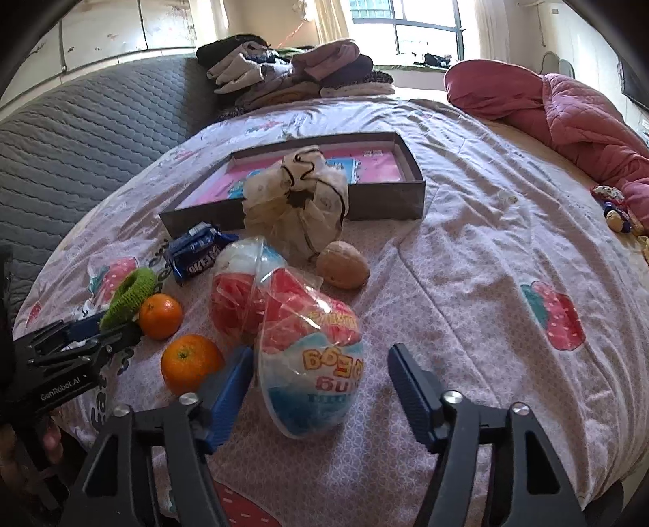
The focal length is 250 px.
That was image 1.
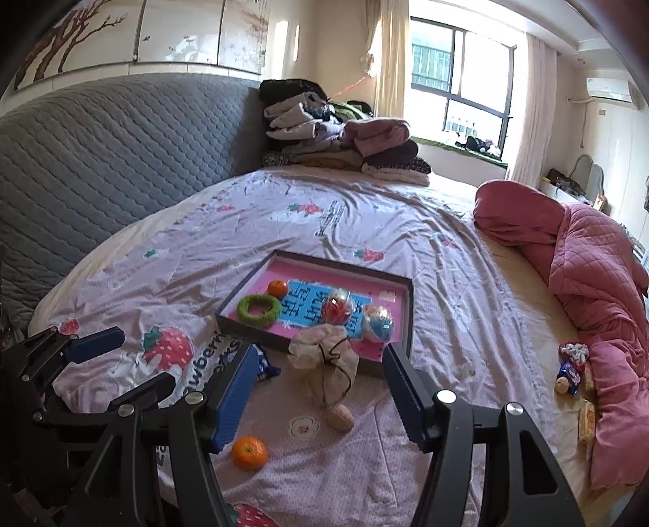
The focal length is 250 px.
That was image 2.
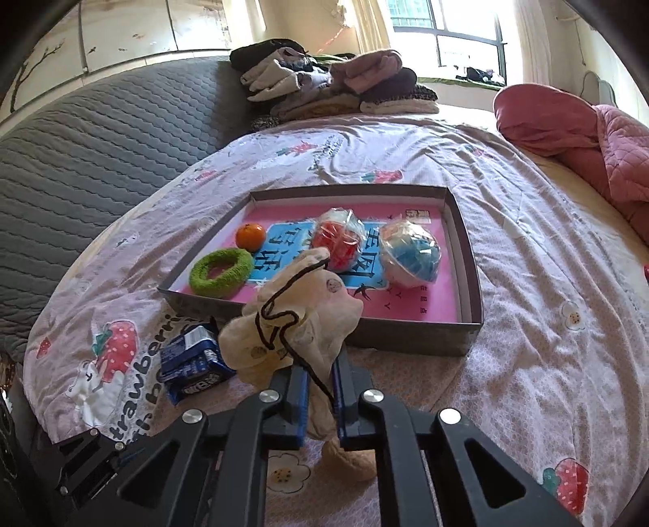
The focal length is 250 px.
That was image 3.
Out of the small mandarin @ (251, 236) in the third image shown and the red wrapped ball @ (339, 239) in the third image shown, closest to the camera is the red wrapped ball.
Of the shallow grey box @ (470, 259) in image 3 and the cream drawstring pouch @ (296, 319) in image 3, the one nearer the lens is the cream drawstring pouch.
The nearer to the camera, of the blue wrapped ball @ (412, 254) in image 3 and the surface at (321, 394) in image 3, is the surface at (321, 394) in image 3.
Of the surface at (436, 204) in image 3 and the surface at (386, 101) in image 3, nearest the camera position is the surface at (436, 204) in image 3.
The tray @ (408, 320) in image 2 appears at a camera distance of 40 centimeters.
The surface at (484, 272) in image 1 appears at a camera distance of 15 centimeters.
